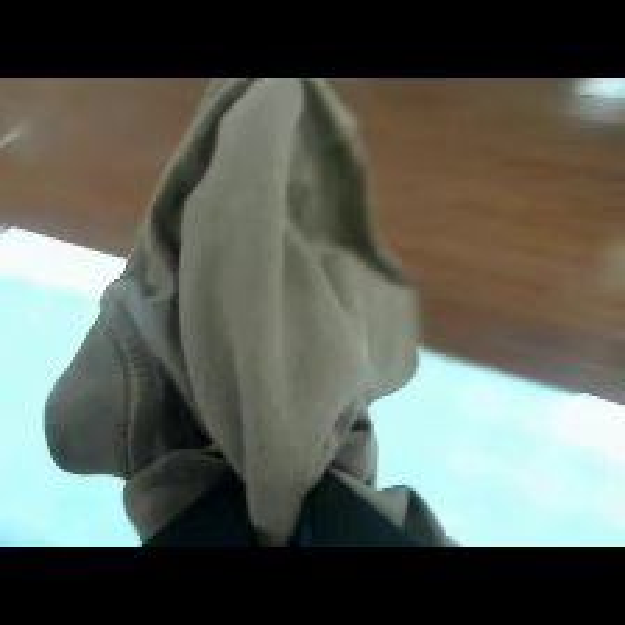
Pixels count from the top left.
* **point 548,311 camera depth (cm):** 62.2
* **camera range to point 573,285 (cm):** 61.5
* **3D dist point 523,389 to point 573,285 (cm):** 11.1
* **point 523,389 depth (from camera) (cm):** 64.2
